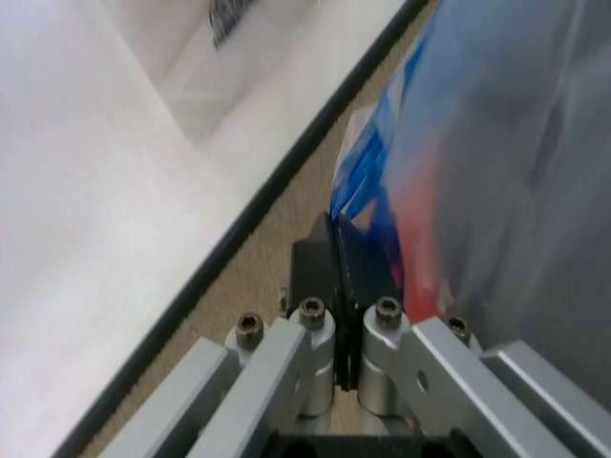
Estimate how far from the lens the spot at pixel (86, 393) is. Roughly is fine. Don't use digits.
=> Forty-six centimetres
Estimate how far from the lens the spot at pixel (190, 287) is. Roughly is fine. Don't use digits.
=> Fifty-one centimetres
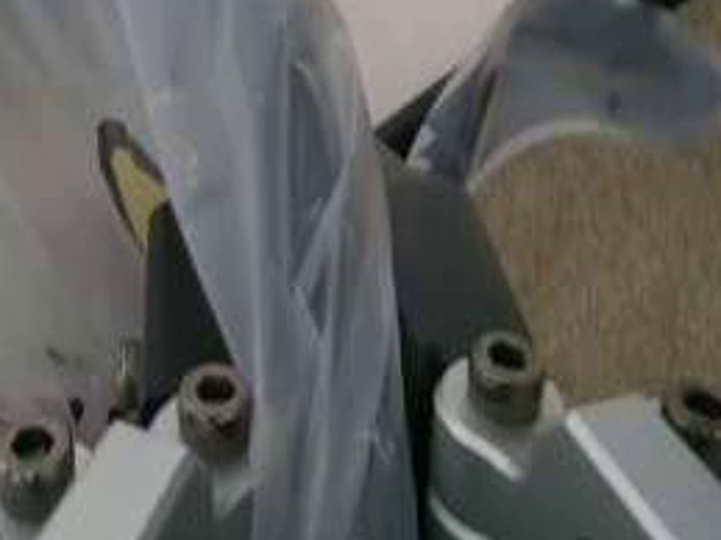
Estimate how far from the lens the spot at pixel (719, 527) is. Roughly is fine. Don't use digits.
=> Seven centimetres
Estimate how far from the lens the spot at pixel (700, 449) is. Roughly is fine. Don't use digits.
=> Nine centimetres
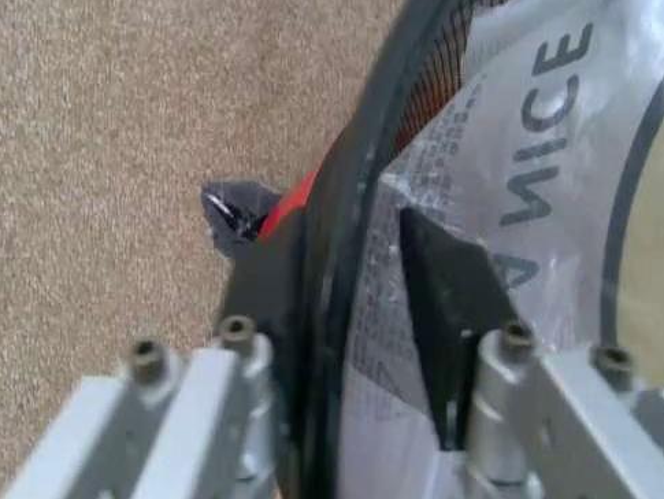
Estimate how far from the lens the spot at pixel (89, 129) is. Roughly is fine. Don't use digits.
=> Thirty-three centimetres
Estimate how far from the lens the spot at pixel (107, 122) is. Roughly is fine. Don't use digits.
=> Thirty-four centimetres
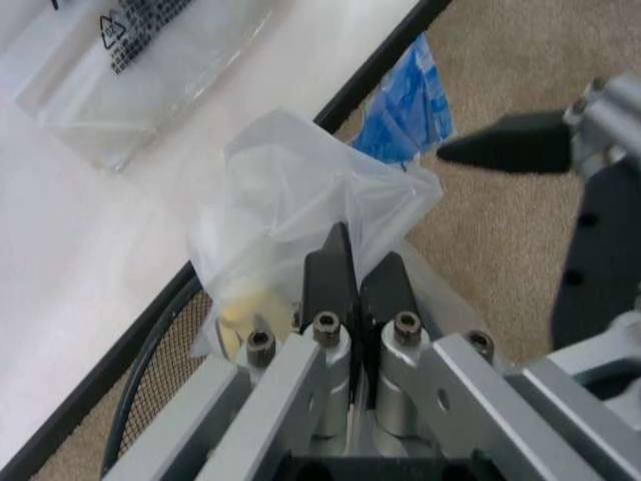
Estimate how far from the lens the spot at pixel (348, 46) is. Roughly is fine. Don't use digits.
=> Forty-eight centimetres
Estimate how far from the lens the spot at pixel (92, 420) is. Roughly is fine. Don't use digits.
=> Fifty-one centimetres
